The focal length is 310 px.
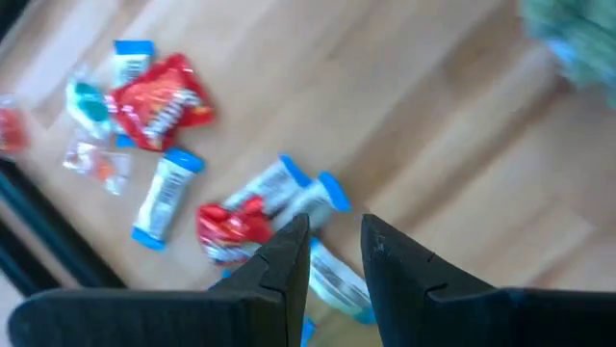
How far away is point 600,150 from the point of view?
0.777 ft

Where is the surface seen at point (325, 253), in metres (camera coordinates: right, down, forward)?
(0.013, 0.064, 0.257)

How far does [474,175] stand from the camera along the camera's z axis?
0.25 meters

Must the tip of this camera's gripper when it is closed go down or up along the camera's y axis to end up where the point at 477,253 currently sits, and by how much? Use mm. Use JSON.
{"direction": "down", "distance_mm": 44}

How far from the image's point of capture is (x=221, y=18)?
273mm

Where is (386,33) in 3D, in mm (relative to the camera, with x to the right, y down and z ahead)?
(63, -117, 254)

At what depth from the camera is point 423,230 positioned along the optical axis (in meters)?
0.26

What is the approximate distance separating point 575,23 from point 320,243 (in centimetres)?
21.1

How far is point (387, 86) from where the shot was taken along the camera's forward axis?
25.7 centimetres

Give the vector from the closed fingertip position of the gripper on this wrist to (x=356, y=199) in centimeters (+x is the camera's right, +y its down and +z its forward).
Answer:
(3.0, 0.0, 15.7)

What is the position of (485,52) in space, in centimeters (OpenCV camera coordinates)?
(13.9, -9.8, 24.4)

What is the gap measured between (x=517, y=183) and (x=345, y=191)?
13.7 cm

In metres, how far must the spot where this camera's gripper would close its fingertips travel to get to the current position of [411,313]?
0.04

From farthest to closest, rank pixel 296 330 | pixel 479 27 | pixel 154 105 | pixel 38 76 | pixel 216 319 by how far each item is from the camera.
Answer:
pixel 38 76, pixel 154 105, pixel 479 27, pixel 296 330, pixel 216 319

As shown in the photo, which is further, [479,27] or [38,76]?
[38,76]

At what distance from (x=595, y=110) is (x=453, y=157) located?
0.356 feet

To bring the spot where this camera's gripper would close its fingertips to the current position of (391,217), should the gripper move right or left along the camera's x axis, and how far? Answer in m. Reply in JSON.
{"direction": "right", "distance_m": 0.058}

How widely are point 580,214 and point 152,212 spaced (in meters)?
0.36

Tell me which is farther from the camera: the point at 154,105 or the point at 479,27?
the point at 154,105

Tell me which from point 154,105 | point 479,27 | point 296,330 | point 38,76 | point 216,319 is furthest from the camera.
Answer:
point 38,76

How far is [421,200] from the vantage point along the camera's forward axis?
0.26m

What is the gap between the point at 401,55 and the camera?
0.832 ft

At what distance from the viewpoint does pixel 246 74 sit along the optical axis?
0.27m

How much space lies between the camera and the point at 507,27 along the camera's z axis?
0.24 meters

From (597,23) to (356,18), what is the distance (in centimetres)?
15.7

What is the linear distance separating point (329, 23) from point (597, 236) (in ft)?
0.89

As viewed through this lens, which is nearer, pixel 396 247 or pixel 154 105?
pixel 396 247
